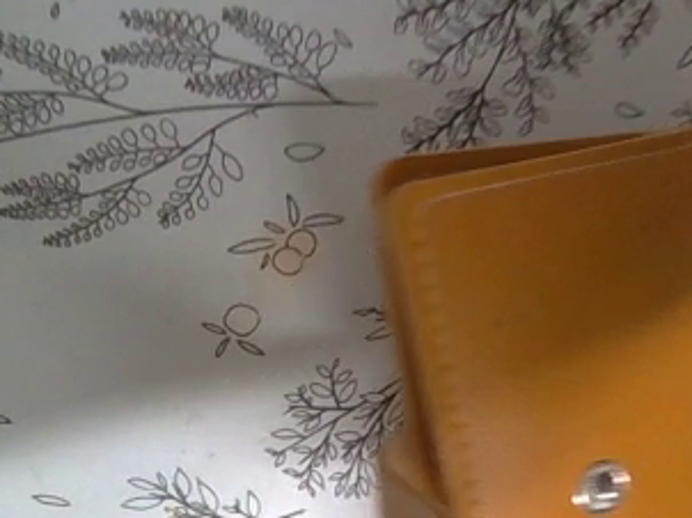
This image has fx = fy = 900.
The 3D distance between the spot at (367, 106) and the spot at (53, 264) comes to 5.8 cm.
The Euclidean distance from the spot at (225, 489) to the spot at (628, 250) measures 8.0 cm.
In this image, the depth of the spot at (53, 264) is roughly 15.2 cm.
